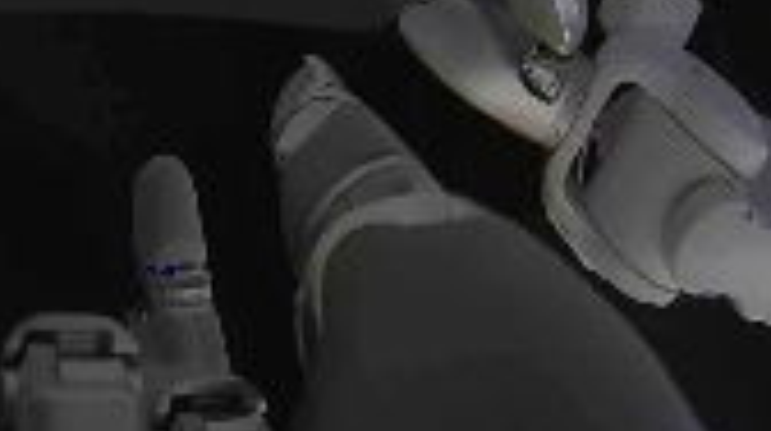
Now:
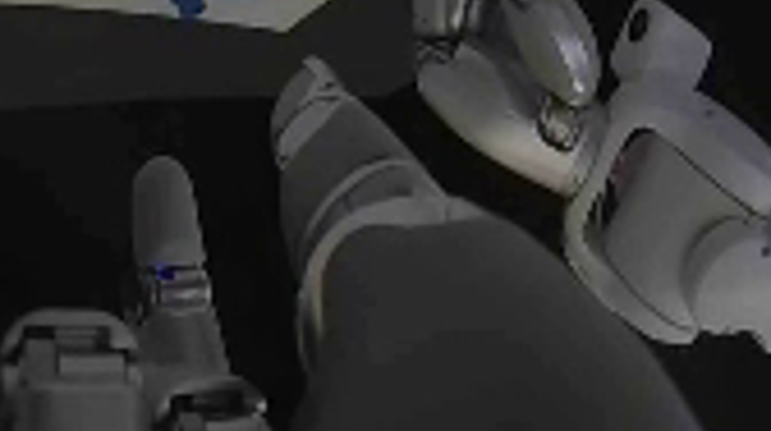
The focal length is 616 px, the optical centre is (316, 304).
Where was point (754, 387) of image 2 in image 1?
[731, 357]
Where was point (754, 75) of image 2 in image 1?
[743, 38]
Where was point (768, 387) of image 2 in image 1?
[745, 358]
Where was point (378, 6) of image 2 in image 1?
out of view
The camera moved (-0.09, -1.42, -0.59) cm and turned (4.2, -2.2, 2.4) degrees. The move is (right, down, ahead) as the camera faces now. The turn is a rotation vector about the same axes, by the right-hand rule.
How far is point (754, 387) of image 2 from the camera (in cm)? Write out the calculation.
In image 1: (731, 357)
Lens distortion: too large to triangulate
Estimated depth ≈ 103.5 cm
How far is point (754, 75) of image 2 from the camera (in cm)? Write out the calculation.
In image 1: (743, 38)
Lens distortion: too large to triangulate
Estimated depth ≈ 102.9 cm
